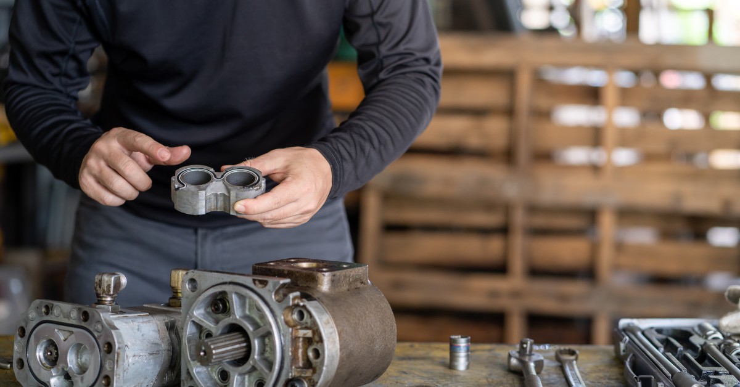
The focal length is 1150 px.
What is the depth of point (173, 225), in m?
1.589
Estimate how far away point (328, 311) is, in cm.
116.3
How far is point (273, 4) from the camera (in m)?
1.505
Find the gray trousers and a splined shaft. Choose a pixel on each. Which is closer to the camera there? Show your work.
Gray trousers: pixel (189, 249), depth ≈ 158.3 cm
Splined shaft: pixel (223, 349), depth ≈ 116.0 cm
Comparison: 116.0 < 158.3
Answer: splined shaft
